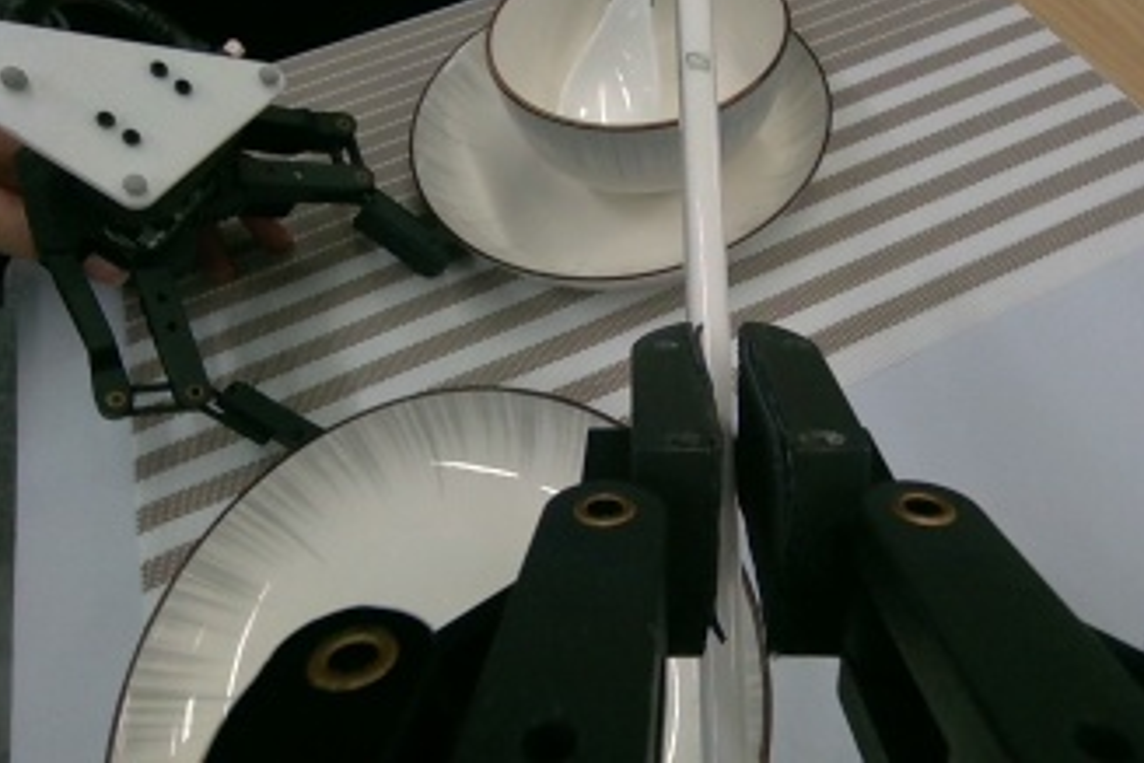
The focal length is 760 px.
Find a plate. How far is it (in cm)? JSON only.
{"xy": [418, 488], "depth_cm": 25.7}
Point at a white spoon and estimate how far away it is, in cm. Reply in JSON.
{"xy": [610, 92], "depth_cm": 32.4}
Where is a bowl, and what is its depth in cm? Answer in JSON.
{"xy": [624, 159], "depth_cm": 27.2}
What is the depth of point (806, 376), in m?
0.088
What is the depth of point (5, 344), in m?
1.182
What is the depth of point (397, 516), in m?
0.255
